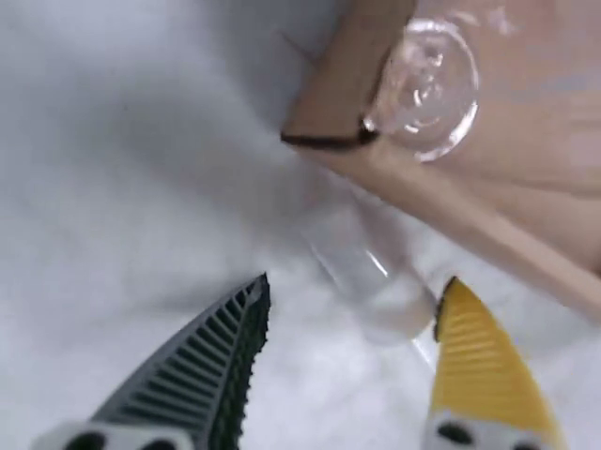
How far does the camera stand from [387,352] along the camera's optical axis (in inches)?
5.44

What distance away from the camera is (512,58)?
129 millimetres

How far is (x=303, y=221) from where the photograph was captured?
12.2 centimetres

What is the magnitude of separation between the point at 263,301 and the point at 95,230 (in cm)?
4.7

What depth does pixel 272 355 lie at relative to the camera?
12.7 centimetres

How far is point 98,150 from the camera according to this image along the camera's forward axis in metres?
0.106

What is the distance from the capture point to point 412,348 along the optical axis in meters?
0.141

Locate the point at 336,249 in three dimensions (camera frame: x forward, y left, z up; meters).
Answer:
(0.126, -0.011, -0.007)

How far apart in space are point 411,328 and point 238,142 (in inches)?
3.06

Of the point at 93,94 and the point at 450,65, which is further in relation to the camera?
the point at 450,65

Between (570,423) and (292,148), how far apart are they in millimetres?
153

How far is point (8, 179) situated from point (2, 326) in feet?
0.123

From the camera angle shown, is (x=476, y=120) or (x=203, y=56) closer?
(x=203, y=56)

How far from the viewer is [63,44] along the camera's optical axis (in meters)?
0.100

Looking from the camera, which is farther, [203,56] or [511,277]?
[511,277]

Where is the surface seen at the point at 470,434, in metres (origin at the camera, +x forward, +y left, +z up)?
(0.078, -0.031, -0.038)

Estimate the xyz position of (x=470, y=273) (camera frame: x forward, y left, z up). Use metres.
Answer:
(0.141, -0.056, -0.015)

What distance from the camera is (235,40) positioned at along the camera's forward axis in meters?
0.109

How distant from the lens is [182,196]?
4.43 inches

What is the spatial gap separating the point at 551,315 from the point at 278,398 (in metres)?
0.102

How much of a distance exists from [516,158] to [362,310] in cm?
7.0
